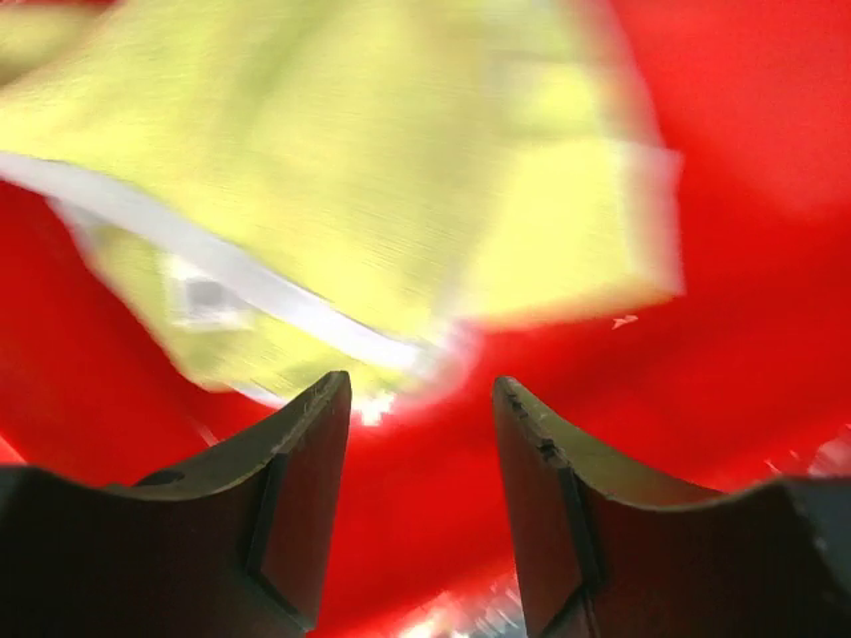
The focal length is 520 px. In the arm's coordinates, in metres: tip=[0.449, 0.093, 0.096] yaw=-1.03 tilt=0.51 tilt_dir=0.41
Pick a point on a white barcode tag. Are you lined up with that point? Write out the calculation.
White barcode tag: pixel (202, 305)
Spot straight below the gripper: (412, 320)
Error right in the picture ~ -0.079 m
Error up in the picture ~ 0.008 m
Picture right, in the arm's axes = (cos(yaw), sin(yaw)) = (cos(-1.03), sin(-1.03)) = (0.515, -0.857)
Picture up, in the arm's axes = (-sin(yaw), cos(yaw)) = (0.857, 0.515)
Move = error right * picture right + error up * picture up = -0.079 * (0.515, -0.857) + 0.008 * (0.857, 0.515) = (-0.034, 0.072) m
Target = tip + move = (0.449, 0.093) + (-0.034, 0.072) = (0.415, 0.165) m
Length of the move = sqrt((-0.034)**2 + 0.072**2) = 0.080 m
Lined up (within 0.02 m)? 0.080 >= 0.02, so no
